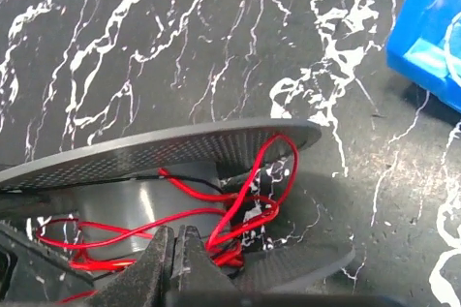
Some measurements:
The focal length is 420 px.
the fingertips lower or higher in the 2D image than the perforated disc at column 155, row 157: lower
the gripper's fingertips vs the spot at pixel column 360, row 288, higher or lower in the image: higher
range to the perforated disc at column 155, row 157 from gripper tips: 4.1 centimeters
